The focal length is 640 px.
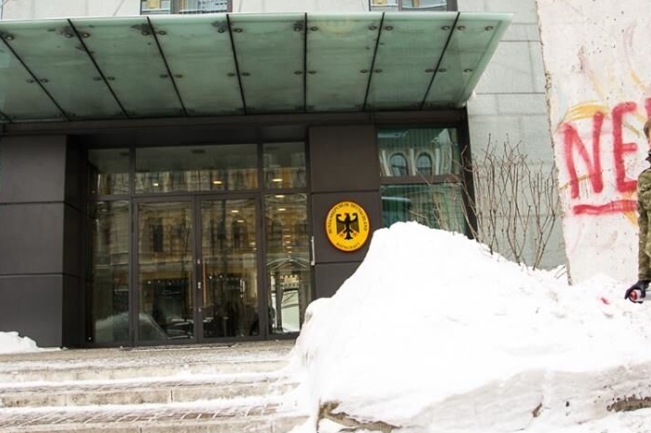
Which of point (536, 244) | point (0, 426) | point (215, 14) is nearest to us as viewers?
point (0, 426)

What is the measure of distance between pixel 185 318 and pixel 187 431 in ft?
22.9

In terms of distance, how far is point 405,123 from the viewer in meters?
11.5

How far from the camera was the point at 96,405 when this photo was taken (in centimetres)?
584

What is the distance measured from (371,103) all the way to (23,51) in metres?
5.44

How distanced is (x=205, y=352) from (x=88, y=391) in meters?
3.07

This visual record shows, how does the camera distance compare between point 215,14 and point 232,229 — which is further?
point 232,229

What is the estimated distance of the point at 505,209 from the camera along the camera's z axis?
1069 centimetres

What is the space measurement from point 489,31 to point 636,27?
318 centimetres

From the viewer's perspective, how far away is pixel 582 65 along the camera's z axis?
243 inches

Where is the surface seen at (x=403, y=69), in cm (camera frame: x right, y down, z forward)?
(125, -235, 1011)

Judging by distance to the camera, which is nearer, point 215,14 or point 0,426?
point 0,426

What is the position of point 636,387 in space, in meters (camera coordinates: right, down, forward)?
(2.11, 1.16, 4.25)

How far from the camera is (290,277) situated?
38.3 feet

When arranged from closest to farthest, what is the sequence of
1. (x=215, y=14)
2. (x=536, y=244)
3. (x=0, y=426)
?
(x=0, y=426) → (x=215, y=14) → (x=536, y=244)

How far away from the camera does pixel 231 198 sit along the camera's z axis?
11.9m

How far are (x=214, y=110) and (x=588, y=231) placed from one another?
23.7 feet

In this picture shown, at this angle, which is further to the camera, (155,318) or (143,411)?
(155,318)

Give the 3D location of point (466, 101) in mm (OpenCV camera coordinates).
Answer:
(2522, -2068, 11284)

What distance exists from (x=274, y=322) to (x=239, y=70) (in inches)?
176

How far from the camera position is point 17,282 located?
36.1 feet

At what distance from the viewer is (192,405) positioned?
5605 millimetres

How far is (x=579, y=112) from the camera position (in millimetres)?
6129
